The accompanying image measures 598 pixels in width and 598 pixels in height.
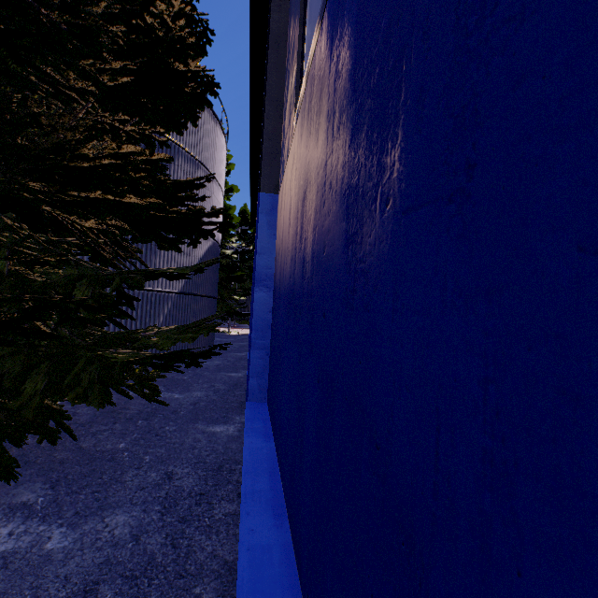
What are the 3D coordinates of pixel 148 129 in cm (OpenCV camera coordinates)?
(-123, -139, 244)

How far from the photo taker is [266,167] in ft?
24.0

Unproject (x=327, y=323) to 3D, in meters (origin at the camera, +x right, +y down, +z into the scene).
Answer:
(0.19, 0.17, 2.03)

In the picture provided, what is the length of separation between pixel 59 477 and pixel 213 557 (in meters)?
2.48

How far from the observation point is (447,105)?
0.86 m

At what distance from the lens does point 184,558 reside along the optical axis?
265 centimetres

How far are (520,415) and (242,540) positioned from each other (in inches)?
126

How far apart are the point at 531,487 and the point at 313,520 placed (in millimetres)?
1988

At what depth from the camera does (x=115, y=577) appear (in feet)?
7.95

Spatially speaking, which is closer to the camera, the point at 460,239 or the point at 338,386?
the point at 460,239

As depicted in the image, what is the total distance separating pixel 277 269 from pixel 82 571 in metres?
4.93

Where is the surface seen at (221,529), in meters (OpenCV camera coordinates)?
(-0.78, 2.32, 3.02)

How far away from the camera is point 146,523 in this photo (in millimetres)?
3039

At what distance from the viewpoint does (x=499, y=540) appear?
603mm

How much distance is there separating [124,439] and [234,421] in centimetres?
187

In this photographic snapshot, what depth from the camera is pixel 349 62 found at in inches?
73.5

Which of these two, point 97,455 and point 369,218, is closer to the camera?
point 369,218

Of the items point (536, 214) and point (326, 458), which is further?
point (326, 458)

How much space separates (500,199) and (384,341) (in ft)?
2.13

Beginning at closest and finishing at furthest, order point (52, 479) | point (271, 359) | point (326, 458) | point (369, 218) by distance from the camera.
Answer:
point (369, 218)
point (326, 458)
point (52, 479)
point (271, 359)

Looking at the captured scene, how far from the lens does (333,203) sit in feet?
6.80

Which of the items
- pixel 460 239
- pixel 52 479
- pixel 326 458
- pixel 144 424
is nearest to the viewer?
pixel 460 239

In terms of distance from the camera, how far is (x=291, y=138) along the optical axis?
5.16 m
